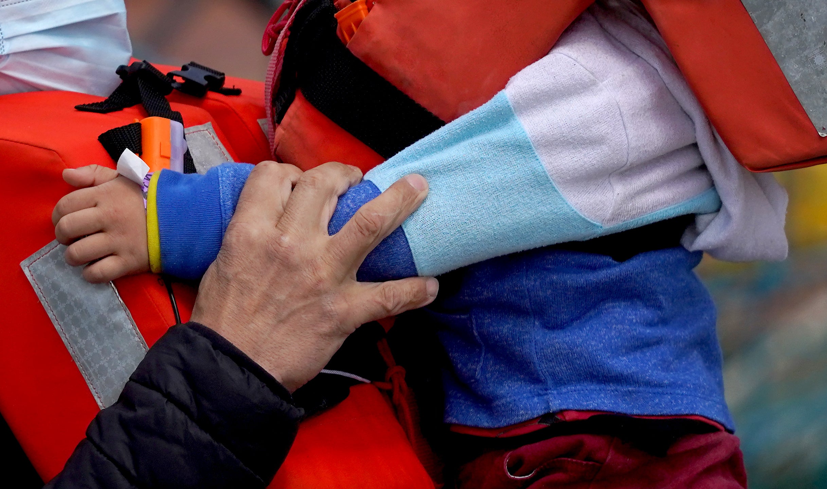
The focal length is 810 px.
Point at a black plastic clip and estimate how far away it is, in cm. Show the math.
Pixel: (200, 80)
Edges: (167, 73), (240, 89)
Apparent span = √((240 − 167)² + (89 − 73)²) = 75 px
Actual span ≈ 5.0 cm
Distance from the camera = focal length × actual span ÷ apparent span = 810 × 5.0 ÷ 75 = 54.0 cm
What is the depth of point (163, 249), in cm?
43.1
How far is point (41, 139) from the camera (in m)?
0.433
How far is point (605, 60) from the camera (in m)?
0.423
